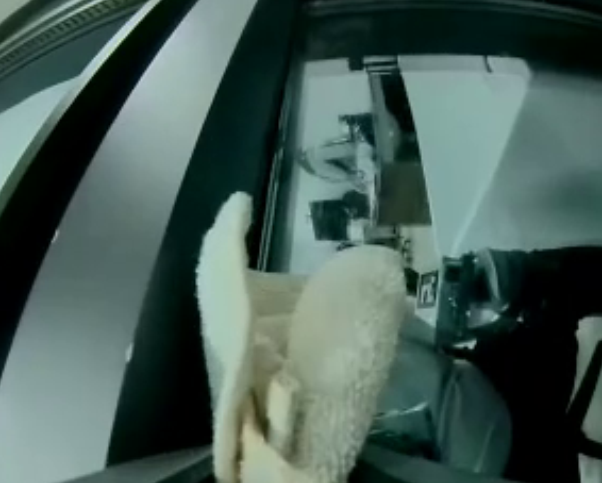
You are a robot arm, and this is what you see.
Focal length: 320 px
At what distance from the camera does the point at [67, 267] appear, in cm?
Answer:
9.7
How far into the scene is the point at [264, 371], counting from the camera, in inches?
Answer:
3.0
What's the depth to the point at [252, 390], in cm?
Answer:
7.3
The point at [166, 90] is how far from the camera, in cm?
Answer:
14.7
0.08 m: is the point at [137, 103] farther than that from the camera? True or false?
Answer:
true
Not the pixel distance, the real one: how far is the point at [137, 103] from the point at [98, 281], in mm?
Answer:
99
